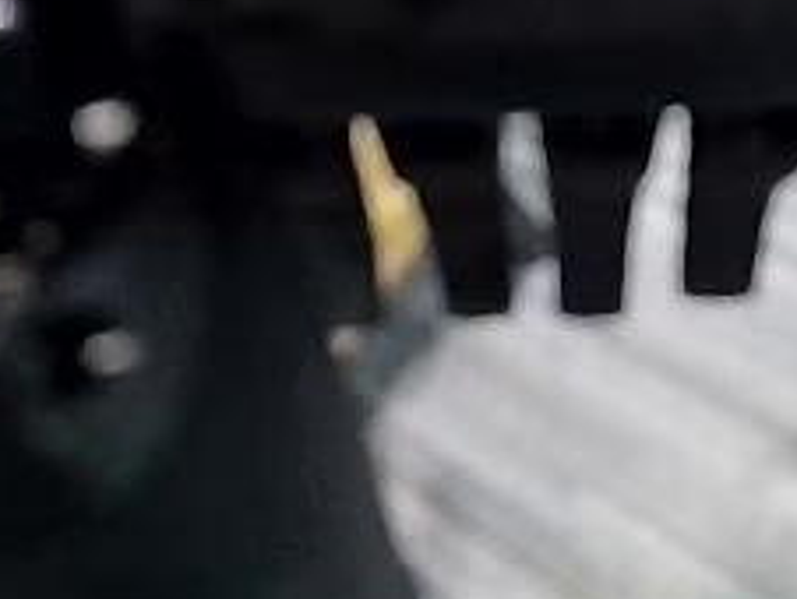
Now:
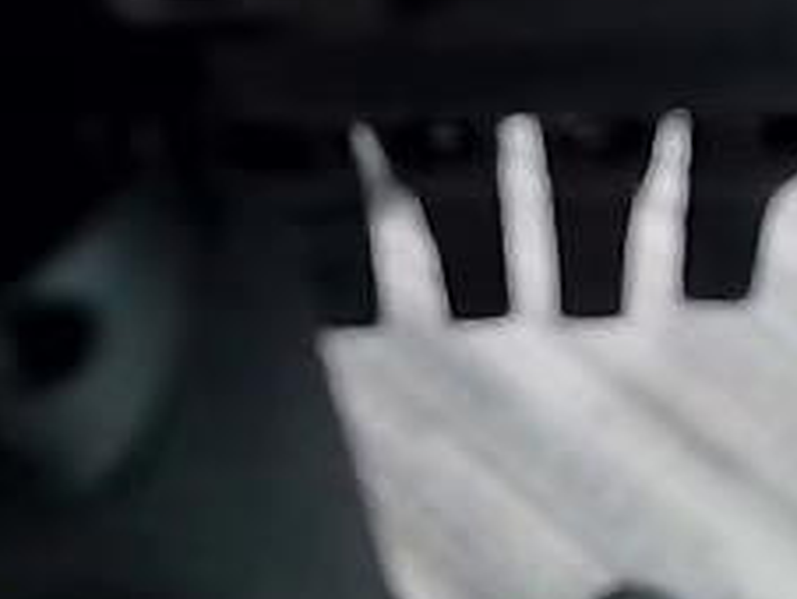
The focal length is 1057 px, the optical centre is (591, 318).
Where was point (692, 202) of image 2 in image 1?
on the gripper
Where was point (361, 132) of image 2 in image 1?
on the gripper
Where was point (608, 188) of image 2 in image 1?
on the gripper
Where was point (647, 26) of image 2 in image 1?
on the gripper
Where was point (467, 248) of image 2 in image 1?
on the gripper
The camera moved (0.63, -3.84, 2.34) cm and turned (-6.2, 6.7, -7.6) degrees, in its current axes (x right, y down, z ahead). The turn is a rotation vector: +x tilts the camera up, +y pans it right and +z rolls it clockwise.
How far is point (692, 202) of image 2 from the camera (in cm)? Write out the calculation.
Same point in image 1: it moves with the camera, so can't triangulate
Estimated depth: about 11.8 cm
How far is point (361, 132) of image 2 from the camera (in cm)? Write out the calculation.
Same point in image 1: it moves with the camera, so can't triangulate
Estimated depth: about 9.0 cm
